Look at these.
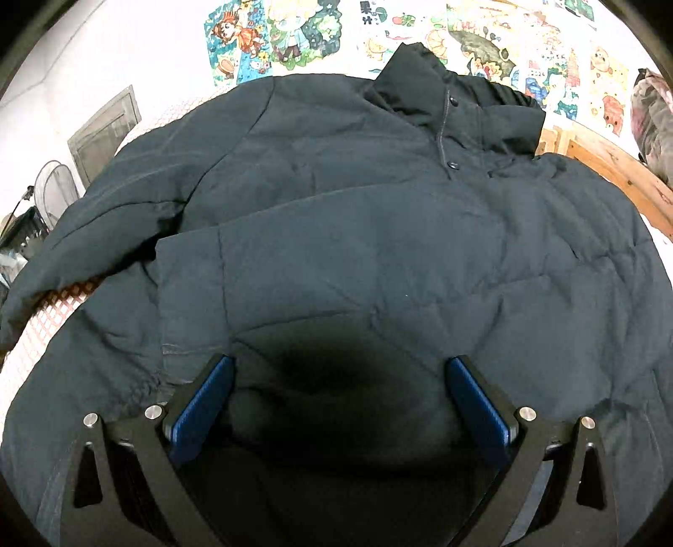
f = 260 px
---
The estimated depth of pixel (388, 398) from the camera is 10.1 cm.
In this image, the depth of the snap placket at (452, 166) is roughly 20.8 cm.
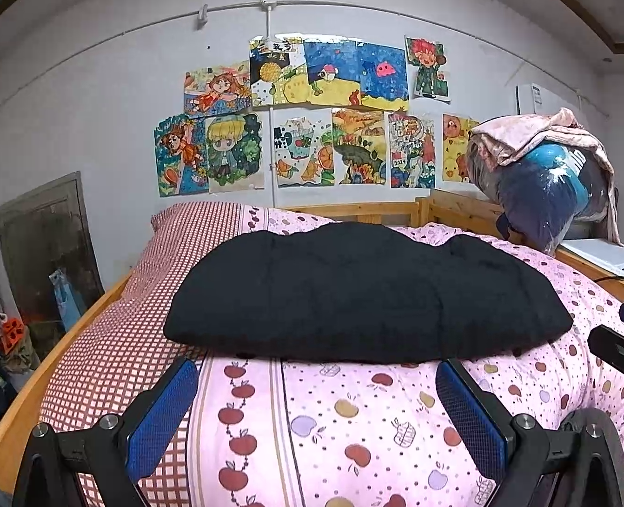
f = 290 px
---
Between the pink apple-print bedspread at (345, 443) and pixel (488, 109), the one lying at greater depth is pixel (488, 109).
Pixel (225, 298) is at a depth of 26.0 cm.
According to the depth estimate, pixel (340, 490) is 14.0 cm from the camera.
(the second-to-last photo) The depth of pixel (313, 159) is 17.3 cm.
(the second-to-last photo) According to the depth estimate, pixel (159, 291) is 11.6 cm from the camera.
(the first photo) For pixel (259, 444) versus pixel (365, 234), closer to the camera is pixel (259, 444).
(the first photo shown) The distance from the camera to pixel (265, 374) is 10.6 cm.
